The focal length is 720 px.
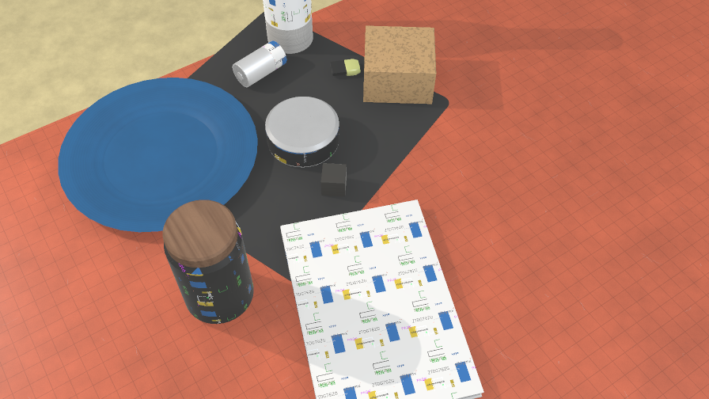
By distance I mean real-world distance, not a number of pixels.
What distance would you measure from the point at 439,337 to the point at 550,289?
13.5cm

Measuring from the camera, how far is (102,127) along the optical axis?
2.803 ft

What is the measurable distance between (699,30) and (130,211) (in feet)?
2.531

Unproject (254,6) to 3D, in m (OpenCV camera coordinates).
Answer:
(-0.318, -0.612, 2.296)

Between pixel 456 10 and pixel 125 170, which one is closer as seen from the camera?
pixel 125 170

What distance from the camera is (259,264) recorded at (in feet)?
2.500

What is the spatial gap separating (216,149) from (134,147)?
9.6cm

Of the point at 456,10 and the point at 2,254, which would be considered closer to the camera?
the point at 2,254

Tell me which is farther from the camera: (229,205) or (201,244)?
(229,205)

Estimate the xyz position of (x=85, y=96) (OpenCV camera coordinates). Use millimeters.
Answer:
(-769, -293, 2071)

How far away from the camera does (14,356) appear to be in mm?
702

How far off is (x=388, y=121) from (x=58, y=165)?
0.383 meters

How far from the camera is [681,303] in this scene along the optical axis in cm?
74.0

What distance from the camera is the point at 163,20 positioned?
2257 millimetres

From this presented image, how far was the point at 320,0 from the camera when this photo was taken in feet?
7.599

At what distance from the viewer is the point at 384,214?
2.574 ft

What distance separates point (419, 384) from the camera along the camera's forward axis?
2.218ft
